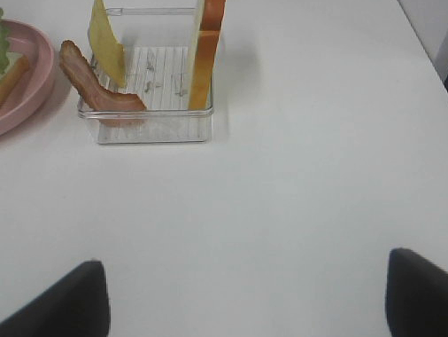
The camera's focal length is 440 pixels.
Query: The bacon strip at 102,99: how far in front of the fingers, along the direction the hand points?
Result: Approximately 34.4 centimeters
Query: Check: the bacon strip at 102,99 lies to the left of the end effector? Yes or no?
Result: Yes
